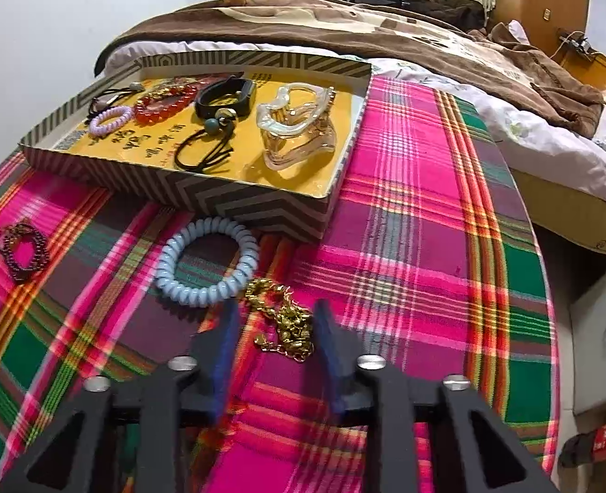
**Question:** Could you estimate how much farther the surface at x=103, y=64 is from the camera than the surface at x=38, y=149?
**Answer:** approx. 49.0 centimeters

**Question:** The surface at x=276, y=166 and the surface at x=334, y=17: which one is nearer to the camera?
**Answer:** the surface at x=276, y=166

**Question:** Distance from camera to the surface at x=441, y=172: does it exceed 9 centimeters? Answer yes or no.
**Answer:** yes

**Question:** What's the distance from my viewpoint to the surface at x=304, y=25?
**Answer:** approx. 71.8 centimeters

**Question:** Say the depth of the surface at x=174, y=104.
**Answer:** approx. 23.4 centimeters

